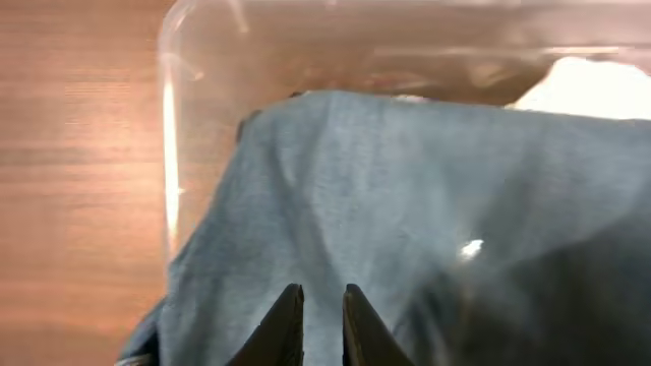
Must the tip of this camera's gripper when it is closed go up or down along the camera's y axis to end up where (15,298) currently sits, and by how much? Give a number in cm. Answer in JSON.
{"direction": "down", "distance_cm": 6.0}

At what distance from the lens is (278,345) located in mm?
61

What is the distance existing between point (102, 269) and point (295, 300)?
0.858ft

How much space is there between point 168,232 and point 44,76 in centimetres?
16.6

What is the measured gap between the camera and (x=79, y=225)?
0.885 ft

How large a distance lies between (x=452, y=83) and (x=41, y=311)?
38.3 centimetres

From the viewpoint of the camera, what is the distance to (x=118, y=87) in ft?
0.897

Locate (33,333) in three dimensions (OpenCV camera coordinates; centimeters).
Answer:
(-24.0, 12.2, 26.6)

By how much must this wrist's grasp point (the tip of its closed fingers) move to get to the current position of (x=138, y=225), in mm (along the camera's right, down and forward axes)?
(-155, 0, 176)

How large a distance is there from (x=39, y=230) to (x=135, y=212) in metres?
0.080

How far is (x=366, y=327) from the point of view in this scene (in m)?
0.067

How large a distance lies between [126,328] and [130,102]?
18.8 centimetres

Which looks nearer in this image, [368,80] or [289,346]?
[289,346]

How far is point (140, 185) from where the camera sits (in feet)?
0.893

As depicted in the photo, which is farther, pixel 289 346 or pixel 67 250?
pixel 67 250

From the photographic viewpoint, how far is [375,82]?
10.62 inches

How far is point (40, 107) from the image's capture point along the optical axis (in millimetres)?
271

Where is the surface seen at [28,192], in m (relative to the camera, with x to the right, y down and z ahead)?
(-0.246, 0.007, 0.269)

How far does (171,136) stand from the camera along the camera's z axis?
273 mm

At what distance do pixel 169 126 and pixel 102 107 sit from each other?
0.059 meters

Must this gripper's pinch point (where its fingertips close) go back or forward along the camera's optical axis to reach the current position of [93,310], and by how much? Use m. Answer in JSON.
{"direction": "forward", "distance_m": 0.173}

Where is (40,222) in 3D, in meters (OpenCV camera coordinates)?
(-0.236, 0.031, 0.269)

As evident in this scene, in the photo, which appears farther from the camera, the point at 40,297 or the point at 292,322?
the point at 40,297

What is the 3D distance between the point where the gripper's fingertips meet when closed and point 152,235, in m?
0.227

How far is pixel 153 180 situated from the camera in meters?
0.272
